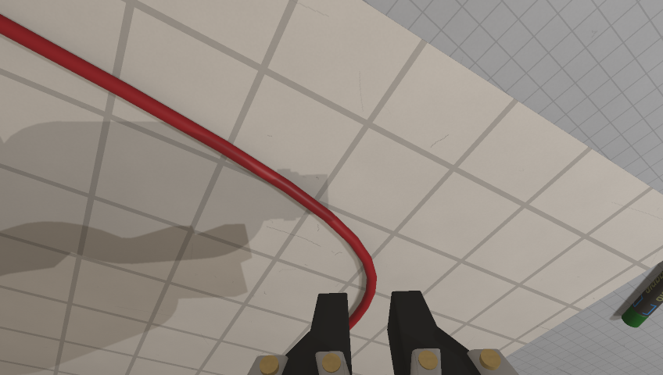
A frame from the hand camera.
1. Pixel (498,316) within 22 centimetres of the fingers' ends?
Yep.
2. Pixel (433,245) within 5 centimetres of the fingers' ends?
Nope.
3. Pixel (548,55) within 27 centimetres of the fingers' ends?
Yep.
